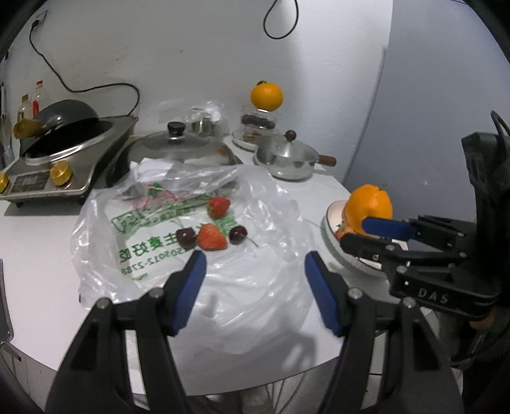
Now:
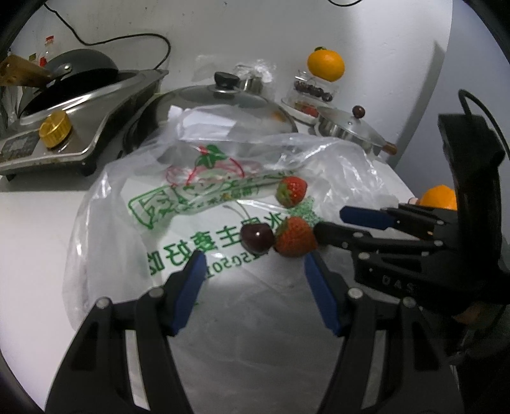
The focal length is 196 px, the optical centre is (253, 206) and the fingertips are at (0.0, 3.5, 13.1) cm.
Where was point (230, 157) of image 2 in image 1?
[166, 189]
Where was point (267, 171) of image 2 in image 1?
[192, 195]
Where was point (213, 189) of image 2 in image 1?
[160, 210]
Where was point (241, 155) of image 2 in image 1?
[175, 187]
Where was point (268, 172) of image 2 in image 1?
[193, 195]
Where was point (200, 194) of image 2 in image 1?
[152, 212]
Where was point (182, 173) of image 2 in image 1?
[142, 200]
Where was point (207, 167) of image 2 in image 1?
[154, 196]
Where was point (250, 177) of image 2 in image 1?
[183, 200]
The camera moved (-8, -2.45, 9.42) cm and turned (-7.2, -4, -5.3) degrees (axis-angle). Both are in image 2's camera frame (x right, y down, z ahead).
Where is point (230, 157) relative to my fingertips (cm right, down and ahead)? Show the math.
In image 1: (166, 189)
Lens distortion: too large to triangulate
Depth ≈ 16.7 cm
Right of the camera = (x - centre x) × depth / focal length = (230 - 253) × 16.7 / 196 = -2.0 cm
Down from the camera = (y - centre y) × depth / focal length = (157 - 206) × 16.7 / 196 = -4.2 cm
Offset = (right, down, depth) - fingertips = (-2.0, -4.2, 16.7) - (0.0, 3.5, 13.1) = (-2.0, -7.7, 3.6) cm
Between the fingers? no
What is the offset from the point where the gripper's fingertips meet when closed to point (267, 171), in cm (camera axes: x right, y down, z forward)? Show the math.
In image 1: (192, 195)
Lens distortion: small
With the camera's turn undone = (192, 195) rotated by (7.2, 4, 5.3) degrees = (208, 165)
Parallax in x = 208 - 267 = -59 px
Pixels from centre = 208 - 253 = -45 px
Depth = (focal length × move right - pixels from centre × move ahead) / parallax = (196 × (-8) - (-45) × 9.42) / (-59) = (-1568 - (-423.9)) / (-59) = -1144.1 / (-59) = 19.4 cm
Right of the camera = (x - centre x) × depth / focal length = (267 - 253) × 19.4 / 196 = 1.4 cm
Down from the camera = (y - centre y) × depth / focal length = (171 - 206) × 19.4 / 196 = -3.5 cm
Offset = (right, down, depth) - fingertips = (1.4, -3.5, 19.4) - (0.0, 3.5, 13.1) = (1.4, -7.0, 6.3) cm
Between the fingers? no
